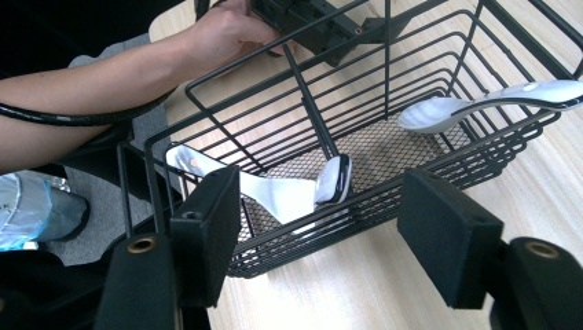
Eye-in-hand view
Distance of the spot at pixel (497, 226) from the lens? [m] 0.063
distance from camera to the spot at pixel (299, 73)? [m] 0.149
How much distance separates the camera from the spot at pixel (336, 256)? [m] 0.248
Is it the spot at pixel (131, 162) or the spot at pixel (52, 204) that's closer to the camera? spot at pixel (131, 162)
Which of the spot at pixel (392, 288) and the spot at pixel (123, 14) is at the front, depth-wise? spot at pixel (392, 288)
Find the distance between the spot at pixel (123, 14) and the spot at pixel (52, 204). [m] 0.730
What's the as-the-crow-flies distance from the spot at pixel (299, 73) to the spot at pixel (392, 288)? [m] 0.178
How far from the spot at pixel (497, 226) is the spot at pixel (336, 256)? [m] 0.196
